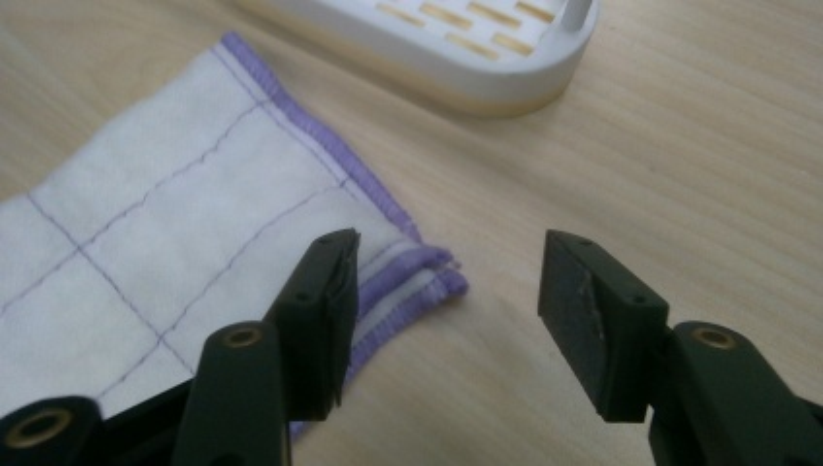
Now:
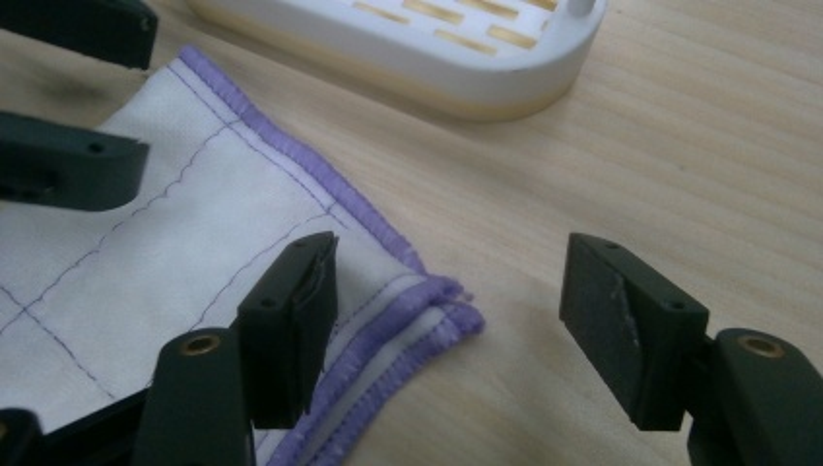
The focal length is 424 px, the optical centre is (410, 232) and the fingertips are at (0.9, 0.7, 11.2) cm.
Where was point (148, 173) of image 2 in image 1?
[189, 141]
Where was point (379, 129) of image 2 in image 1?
[391, 117]
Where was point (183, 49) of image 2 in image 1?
[225, 35]
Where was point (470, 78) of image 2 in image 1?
[475, 79]
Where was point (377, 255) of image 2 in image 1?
[382, 223]
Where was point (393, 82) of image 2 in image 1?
[407, 77]
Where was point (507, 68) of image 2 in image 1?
[507, 72]
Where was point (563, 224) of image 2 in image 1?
[545, 210]
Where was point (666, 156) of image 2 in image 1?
[640, 158]
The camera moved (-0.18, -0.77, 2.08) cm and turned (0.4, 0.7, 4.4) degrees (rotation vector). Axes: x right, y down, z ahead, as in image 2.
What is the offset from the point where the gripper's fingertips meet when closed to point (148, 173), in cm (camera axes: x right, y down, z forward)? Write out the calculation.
Same point in image 1: (189, 141)
Lens distortion: small
Corrected for the turn = (189, 141) rotated by (-0.4, -0.7, -4.4) degrees = (176, 161)
Parallax in x = 176 - 148 = 28 px
Pixels from centre = 176 - 410 = -234 px
Depth = (focal length × move right - pixels from centre × move ahead) / parallax = (424 × (-0.18) - (-234) × 2.08) / 28 = (-76.32 - (-486.72)) / 28 = 410.4 / 28 = 14.7 cm
Right of the camera = (x - centre x) × depth / focal length = (148 - 410) × 14.7 / 424 = -9.1 cm
Down from the camera = (y - centre y) × depth / focal length = (173 - 232) × 14.7 / 424 = -2.0 cm
From the fingertips = (right, down, depth) - fingertips = (-9.1, -2.0, 14.7) - (0.9, 0.7, 11.2) = (-10.0, -2.7, 3.5) cm
Is that point where the fingertips would close? no
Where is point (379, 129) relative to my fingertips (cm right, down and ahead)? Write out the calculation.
Same point in image 1: (391, 117)
Lens distortion: small
Corrected for the turn = (391, 117) rotated by (-0.4, -0.7, -4.4) degrees = (377, 122)
Parallax in y = 122 - 129 = -7 px, too small to triangulate
Estimated depth ≈ 14.4 cm
Right of the camera = (x - centre x) × depth / focal length = (379 - 410) × 14.4 / 424 = -1.1 cm
Down from the camera = (y - centre y) × depth / focal length = (129 - 232) × 14.4 / 424 = -3.5 cm
From the fingertips = (right, down, depth) - fingertips = (-1.1, -3.5, 14.4) - (0.9, 0.7, 11.2) = (-2.0, -4.2, 3.2) cm
Is that point where the fingertips would close? no
